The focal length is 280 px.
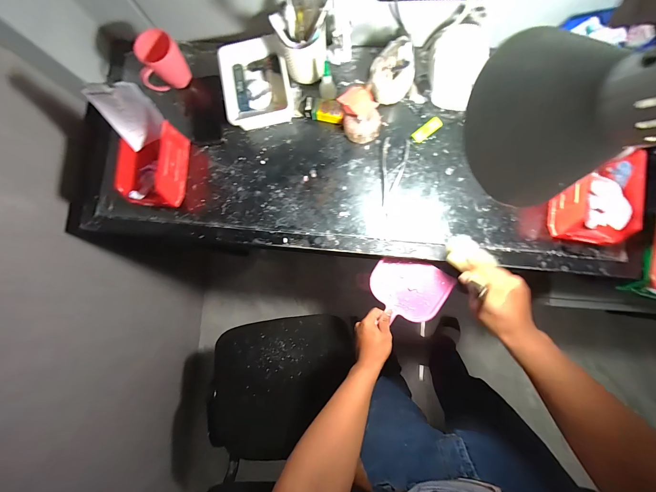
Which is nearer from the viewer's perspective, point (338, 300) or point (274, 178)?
point (274, 178)

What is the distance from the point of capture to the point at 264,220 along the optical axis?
629mm

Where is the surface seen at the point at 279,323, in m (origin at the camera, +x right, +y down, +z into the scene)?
(-0.155, 0.248, 0.895)

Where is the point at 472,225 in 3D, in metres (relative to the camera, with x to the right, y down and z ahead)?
(0.306, -0.044, 0.592)

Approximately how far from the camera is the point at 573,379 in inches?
13.98

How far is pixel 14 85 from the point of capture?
574 mm

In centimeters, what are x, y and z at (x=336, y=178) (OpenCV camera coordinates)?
(2.0, -15.2, 63.0)

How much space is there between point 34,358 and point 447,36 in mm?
1194

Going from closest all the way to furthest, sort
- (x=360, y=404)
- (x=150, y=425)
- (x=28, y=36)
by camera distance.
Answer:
(x=360, y=404), (x=28, y=36), (x=150, y=425)

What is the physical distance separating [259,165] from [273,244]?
7.29 inches

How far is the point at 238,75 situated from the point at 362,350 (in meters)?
0.663

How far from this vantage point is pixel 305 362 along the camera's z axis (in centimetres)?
89.1

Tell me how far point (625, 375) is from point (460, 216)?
1214mm

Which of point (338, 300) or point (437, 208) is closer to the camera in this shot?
point (437, 208)

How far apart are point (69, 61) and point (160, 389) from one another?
3.596ft

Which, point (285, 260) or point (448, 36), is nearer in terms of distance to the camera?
point (448, 36)

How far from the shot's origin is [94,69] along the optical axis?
2.198 feet

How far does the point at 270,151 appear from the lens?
0.645m

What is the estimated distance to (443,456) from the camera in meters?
0.471

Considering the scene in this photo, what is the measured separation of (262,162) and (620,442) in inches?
27.68

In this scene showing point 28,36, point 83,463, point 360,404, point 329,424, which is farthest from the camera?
point 83,463

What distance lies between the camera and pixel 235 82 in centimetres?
64.4

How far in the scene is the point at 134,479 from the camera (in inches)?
39.23
